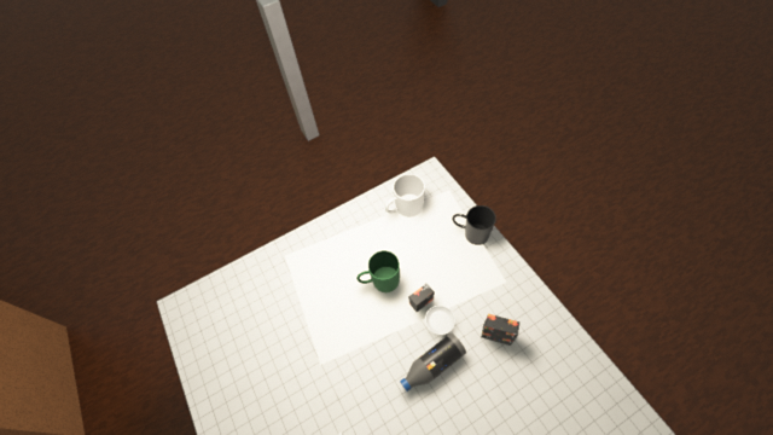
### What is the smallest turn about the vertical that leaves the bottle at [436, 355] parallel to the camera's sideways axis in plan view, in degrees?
36

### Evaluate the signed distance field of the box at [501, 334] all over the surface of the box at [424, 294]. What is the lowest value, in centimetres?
14.2

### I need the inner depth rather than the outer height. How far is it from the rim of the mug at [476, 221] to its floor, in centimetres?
9.2

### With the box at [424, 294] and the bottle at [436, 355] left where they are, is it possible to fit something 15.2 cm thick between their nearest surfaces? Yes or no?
no

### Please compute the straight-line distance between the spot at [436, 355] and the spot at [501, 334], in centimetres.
16.3

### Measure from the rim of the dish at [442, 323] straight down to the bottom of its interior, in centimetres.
1.0

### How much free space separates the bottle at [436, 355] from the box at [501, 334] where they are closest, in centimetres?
6.1

